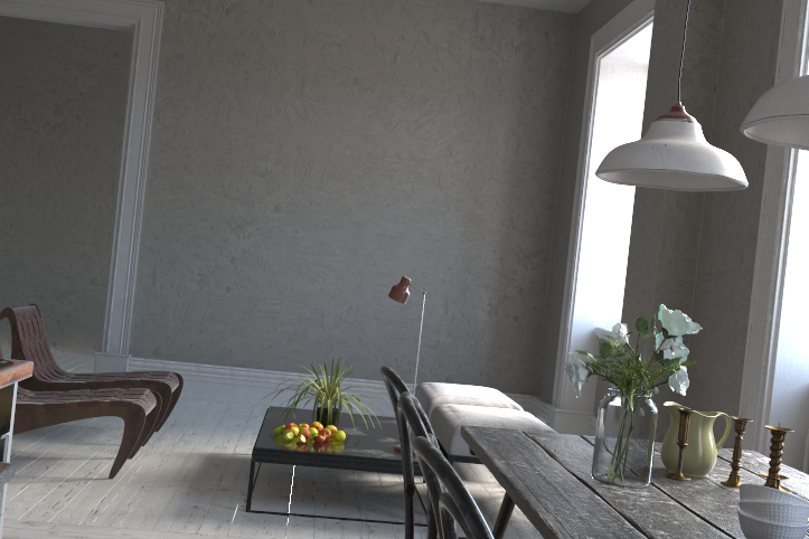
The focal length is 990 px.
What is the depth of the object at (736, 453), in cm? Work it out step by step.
Edge pixels: (741, 417), (729, 486)
True span: about 16.8 cm
Span in pixels = sqrt((741 - 729)^2 + (486 - 417)^2) = 70 px
Distance from the camera = focal length * true span / span in pixels = 990 * 16.8 / 70 = 237.6 cm
